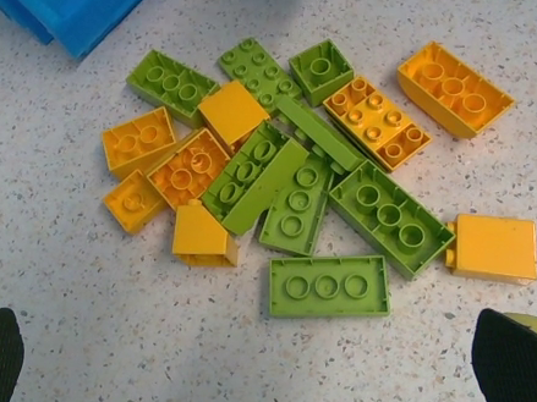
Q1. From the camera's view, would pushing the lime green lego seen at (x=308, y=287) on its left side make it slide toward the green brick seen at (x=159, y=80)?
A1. No.

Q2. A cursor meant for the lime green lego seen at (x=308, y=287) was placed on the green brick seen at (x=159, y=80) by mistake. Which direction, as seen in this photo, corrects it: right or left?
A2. Right.

